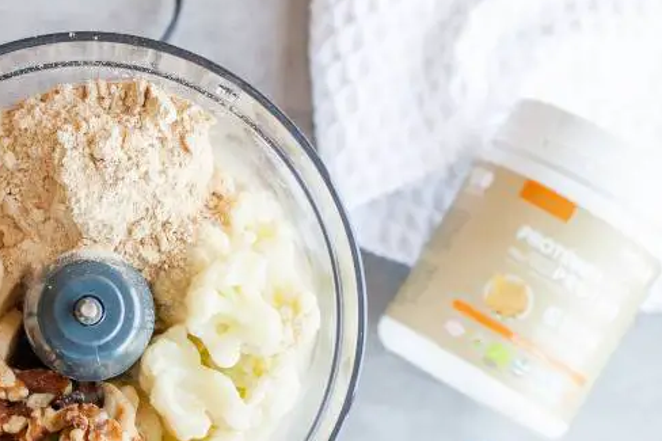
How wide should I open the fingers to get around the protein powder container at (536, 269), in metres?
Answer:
0.080 metres
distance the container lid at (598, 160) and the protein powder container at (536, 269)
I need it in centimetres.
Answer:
4.6 centimetres
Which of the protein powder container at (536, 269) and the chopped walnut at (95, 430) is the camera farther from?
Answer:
The protein powder container
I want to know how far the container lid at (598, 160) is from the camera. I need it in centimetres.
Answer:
57.6 centimetres
